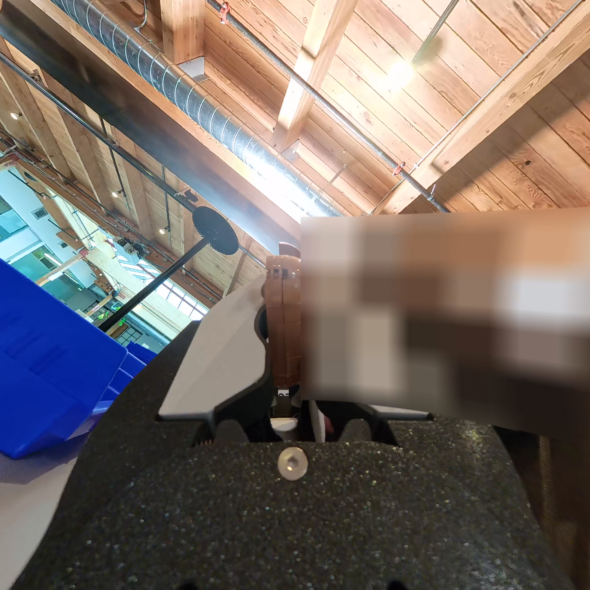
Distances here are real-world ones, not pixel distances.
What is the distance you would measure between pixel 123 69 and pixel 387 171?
9.218 ft

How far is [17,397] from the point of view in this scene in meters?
0.196

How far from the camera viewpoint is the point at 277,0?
1942 millimetres

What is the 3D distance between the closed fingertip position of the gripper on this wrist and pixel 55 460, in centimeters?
28.0

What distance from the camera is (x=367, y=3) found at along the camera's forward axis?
5.609 ft

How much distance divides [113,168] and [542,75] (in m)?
6.072

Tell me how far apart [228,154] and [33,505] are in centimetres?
289.6

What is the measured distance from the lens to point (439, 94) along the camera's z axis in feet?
6.045

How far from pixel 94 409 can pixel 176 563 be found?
24.2 centimetres

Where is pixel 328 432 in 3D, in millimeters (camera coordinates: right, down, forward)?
(26, 106, 190)

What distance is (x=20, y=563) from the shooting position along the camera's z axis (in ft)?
0.406

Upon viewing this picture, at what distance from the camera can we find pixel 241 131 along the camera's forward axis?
2.059 meters

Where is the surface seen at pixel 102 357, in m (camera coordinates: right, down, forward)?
(-0.170, 0.055, 0.219)

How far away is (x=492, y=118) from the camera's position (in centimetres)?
150.5

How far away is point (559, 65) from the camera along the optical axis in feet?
4.117

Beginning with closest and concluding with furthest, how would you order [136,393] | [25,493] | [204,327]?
[136,393]
[204,327]
[25,493]

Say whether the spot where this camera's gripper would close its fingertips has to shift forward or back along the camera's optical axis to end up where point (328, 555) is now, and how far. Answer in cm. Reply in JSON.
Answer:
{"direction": "back", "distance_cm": 10.5}

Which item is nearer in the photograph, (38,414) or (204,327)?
(204,327)

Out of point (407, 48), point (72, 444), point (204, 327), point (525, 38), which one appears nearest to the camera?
point (204, 327)

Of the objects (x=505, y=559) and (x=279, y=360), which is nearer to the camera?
(x=505, y=559)

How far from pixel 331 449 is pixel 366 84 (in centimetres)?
270.0

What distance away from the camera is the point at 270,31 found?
210.9 cm

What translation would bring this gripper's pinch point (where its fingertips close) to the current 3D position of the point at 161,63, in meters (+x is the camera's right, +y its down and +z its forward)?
(-1.080, -1.872, 1.865)

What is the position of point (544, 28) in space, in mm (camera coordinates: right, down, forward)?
(1434, -1534, 1426)

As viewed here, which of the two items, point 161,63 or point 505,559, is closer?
point 505,559

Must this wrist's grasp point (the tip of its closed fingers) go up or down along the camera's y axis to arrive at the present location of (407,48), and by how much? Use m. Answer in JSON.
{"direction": "up", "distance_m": 1.740}

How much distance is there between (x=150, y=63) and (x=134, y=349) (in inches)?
96.10
